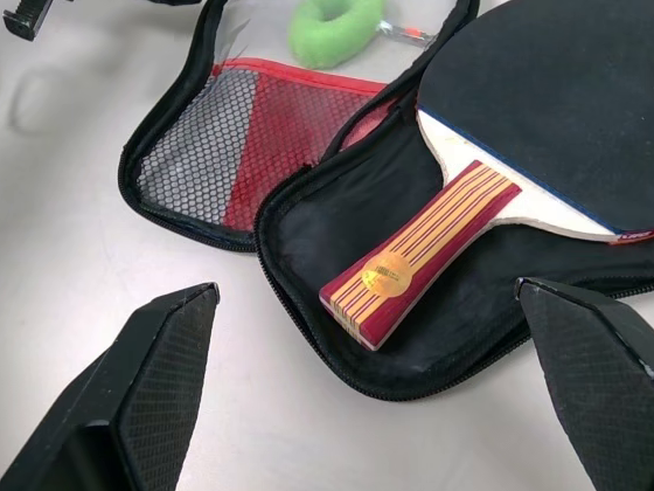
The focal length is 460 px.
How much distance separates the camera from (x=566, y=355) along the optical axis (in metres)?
0.086

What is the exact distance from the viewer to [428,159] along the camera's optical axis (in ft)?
0.770

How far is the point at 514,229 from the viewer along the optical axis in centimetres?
20.7

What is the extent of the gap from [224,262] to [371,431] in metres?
0.112

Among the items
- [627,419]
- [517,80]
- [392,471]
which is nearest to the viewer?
[627,419]

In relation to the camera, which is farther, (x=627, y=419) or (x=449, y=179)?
(x=449, y=179)

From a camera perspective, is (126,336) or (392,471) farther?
(392,471)

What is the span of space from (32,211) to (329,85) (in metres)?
0.202

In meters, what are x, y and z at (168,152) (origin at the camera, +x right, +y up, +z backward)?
(-0.095, 0.056, -0.271)

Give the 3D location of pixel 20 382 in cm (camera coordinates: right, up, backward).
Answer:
(-15.6, -7.0, -22.3)

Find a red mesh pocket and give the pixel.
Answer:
[201, 152]

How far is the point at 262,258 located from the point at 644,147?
18.7 centimetres

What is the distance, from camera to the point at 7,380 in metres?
0.224

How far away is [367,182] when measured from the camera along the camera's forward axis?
9.23 inches

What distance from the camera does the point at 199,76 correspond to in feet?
0.963

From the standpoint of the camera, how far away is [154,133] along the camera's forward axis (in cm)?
27.4

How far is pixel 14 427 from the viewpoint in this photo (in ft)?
0.694

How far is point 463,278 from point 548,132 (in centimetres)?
9.1
